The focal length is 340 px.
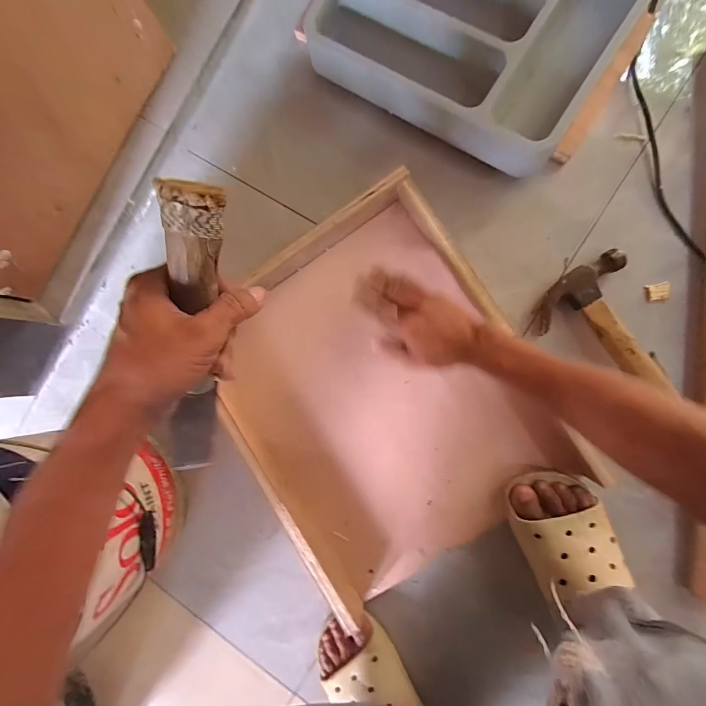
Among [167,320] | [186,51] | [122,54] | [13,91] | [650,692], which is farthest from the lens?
[186,51]

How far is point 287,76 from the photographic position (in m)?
0.519

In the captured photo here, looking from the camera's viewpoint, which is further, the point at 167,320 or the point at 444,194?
the point at 444,194

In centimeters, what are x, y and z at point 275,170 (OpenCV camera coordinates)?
(-11.5, -27.2, 51.0)

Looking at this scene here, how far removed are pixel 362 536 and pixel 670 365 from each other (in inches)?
18.37

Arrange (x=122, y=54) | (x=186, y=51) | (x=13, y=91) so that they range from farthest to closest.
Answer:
(x=186, y=51), (x=122, y=54), (x=13, y=91)

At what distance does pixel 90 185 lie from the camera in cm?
49.9

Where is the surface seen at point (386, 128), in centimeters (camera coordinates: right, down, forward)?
(4.8, -32.1, 48.9)

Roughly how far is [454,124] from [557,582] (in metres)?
0.569

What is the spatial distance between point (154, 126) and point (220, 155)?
0.331 ft

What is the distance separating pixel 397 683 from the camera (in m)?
0.441

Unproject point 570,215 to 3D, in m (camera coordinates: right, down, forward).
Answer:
(0.295, -0.186, 0.465)

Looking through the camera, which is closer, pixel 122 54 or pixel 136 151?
pixel 122 54

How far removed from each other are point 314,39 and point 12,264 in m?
0.506

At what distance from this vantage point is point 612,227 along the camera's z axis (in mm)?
453

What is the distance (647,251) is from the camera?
444 mm

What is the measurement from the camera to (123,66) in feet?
1.471

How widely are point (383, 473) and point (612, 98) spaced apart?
575 millimetres

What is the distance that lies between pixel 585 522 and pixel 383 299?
35.4 centimetres

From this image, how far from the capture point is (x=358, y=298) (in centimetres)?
41.9

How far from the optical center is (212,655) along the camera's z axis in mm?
550

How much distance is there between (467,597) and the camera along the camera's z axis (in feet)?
1.762

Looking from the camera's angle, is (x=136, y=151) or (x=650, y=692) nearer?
(x=650, y=692)
